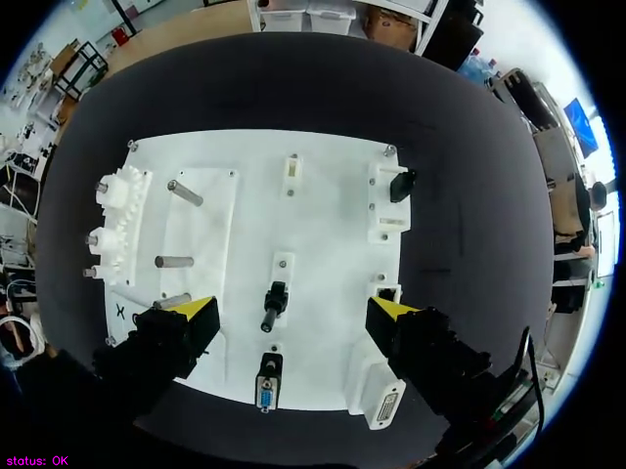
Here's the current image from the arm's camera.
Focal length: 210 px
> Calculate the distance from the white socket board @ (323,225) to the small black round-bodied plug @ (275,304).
The straight-line distance between the white socket board @ (323,225) and the small black round-bodied plug @ (275,304) is 2.9 inches.
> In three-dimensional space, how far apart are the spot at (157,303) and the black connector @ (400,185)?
The spot at (157,303) and the black connector @ (400,185) sit about 6.9 inches from each other.
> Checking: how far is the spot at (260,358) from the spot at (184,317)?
Measured point to point, the spot at (260,358) and the spot at (184,317) are 3.9 inches apart.
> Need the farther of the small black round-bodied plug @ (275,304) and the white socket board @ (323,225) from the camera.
As for the small black round-bodied plug @ (275,304) and the white socket board @ (323,225), the farther away is the white socket board.
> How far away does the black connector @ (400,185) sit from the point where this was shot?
The camera sees the black connector @ (400,185) at a depth of 4.8 inches.
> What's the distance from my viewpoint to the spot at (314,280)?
The spot at (314,280) sits 6.1 inches from the camera.
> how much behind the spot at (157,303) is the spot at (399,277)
Relative to the camera, the spot at (399,277) is deeper than the spot at (157,303) by 2.4 inches.
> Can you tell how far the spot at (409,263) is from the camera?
The range from the camera to the spot at (409,263) is 6.5 inches.
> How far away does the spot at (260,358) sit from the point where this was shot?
The depth of the spot at (260,358) is 5.7 inches.
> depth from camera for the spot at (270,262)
Along the camera's viewing axis, the spot at (270,262) is 6.1 inches out.
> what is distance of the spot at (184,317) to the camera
The camera sees the spot at (184,317) at a depth of 2.9 inches.
